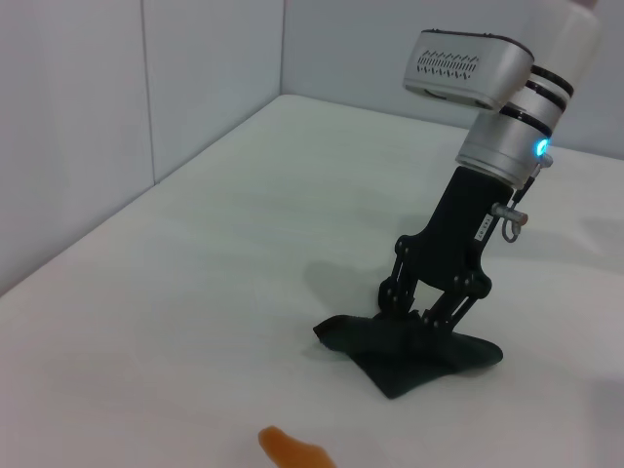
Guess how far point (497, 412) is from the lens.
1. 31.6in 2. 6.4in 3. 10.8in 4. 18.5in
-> 4
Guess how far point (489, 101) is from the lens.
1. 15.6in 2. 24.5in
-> 1
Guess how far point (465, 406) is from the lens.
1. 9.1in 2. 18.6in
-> 2
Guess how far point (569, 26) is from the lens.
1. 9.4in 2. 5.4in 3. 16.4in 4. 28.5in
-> 3
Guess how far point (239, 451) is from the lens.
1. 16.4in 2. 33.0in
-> 1
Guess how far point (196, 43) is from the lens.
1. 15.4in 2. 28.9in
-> 2
